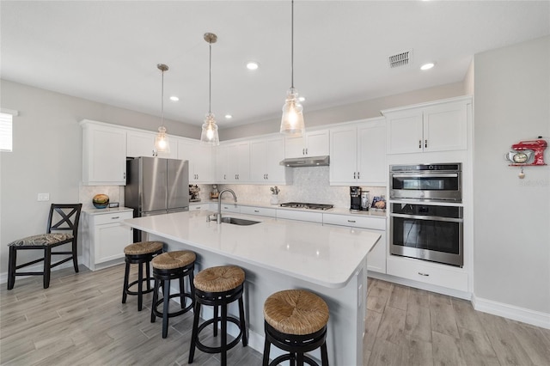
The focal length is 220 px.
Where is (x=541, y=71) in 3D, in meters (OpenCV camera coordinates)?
(2.61, -1.09, 2.17)

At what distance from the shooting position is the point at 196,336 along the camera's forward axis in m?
1.70

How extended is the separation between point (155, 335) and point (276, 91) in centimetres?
335

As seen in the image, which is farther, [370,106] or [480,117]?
[370,106]

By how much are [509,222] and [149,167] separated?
5.05 m

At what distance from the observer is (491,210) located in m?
2.38

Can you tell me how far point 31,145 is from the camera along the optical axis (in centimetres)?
329

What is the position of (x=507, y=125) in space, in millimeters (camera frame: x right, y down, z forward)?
(2423, -605, 2305)

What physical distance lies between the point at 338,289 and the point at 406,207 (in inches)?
79.7

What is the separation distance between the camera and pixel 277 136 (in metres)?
4.44

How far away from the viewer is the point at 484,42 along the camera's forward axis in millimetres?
2225

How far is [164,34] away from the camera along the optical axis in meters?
2.10

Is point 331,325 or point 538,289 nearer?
point 331,325

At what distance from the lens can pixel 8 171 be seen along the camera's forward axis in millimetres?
3107

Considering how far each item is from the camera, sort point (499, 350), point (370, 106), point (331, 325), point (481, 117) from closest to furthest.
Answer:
point (331, 325) < point (499, 350) < point (481, 117) < point (370, 106)

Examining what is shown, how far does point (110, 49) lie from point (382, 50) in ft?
9.45

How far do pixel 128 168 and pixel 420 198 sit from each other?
15.7 ft

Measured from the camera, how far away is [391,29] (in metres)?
2.03

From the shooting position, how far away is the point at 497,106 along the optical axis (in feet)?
7.72

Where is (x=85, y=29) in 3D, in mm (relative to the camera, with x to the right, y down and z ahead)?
(-1739, -1408, 2029)

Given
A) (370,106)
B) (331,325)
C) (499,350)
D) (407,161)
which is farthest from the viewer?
(370,106)

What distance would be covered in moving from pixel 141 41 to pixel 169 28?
0.41m
